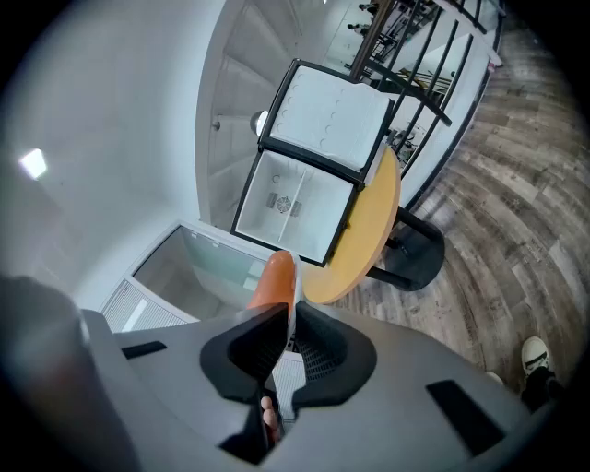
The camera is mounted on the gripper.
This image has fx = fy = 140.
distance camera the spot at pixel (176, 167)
124.5cm.
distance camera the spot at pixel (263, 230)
77.0cm.
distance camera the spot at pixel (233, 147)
280.3cm.
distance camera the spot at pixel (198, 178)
135.0cm.
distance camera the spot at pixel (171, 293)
129.1cm.
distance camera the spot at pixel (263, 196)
76.2cm.
